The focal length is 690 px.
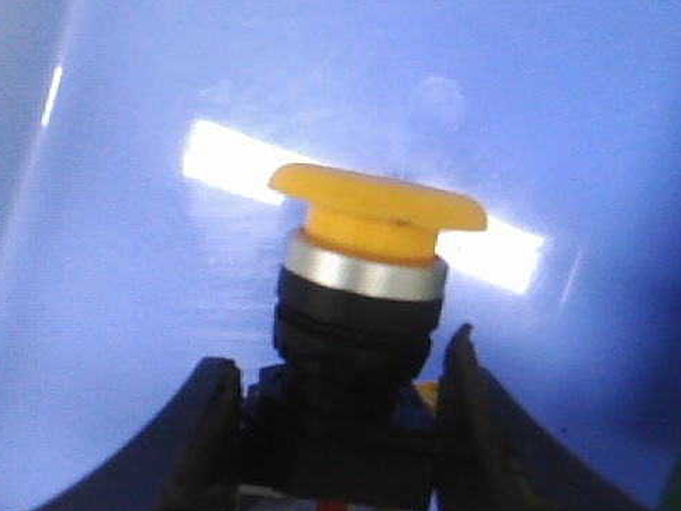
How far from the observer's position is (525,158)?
7.80 inches

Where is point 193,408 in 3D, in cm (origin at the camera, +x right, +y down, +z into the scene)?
(-2.1, 2.2, 10.1)

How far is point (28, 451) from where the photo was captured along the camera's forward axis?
212mm

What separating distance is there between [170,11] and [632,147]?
0.137 meters

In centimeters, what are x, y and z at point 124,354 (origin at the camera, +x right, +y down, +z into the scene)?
(-6.5, 3.0, 20.8)

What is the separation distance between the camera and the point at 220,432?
10.1 centimetres

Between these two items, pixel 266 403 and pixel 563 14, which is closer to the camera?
pixel 266 403

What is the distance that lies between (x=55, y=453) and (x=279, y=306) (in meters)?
0.130

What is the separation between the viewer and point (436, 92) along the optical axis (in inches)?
7.81

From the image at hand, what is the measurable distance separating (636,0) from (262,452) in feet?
0.526

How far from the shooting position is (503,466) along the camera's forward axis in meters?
0.090

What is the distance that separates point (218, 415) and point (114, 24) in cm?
14.2

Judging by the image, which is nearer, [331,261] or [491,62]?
[331,261]

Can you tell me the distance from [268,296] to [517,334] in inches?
2.92

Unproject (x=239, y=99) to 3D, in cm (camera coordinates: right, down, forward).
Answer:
(-2.9, -4.6, 20.1)

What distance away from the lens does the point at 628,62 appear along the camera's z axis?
194mm

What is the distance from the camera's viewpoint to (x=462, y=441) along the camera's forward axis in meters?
0.109

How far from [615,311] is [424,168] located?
69 millimetres

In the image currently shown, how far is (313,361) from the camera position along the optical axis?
0.374ft

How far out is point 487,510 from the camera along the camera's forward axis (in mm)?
94

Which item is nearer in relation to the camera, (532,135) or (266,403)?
(266,403)
